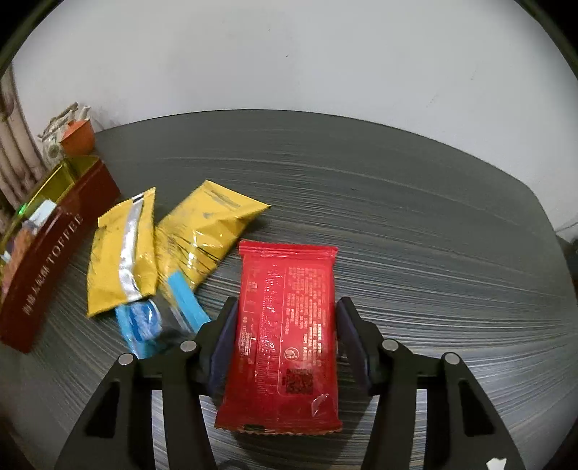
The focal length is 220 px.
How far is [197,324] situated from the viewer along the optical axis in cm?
11.6

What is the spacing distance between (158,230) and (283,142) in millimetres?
177

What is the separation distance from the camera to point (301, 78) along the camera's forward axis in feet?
0.89

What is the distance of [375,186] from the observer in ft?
0.67

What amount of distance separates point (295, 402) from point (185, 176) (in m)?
0.23

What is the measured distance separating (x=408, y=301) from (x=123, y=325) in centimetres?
18.9

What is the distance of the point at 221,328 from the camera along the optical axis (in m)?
0.09

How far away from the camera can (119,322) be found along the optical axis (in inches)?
4.22

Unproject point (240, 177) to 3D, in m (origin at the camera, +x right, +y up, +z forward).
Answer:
(-0.046, 0.067, 0.211)

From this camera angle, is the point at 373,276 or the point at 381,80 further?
the point at 381,80

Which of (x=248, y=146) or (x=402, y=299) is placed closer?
(x=402, y=299)

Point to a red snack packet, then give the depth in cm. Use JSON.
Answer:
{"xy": [285, 325], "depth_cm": 10.8}

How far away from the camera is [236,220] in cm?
15.1

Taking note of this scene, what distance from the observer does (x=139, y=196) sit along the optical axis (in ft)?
0.55

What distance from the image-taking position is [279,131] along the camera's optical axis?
27.1 cm

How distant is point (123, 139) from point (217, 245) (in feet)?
1.26

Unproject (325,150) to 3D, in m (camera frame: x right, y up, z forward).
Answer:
(0.045, 0.109, 0.241)

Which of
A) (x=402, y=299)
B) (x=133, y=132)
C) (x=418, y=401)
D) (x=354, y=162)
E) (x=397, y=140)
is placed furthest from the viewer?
(x=133, y=132)
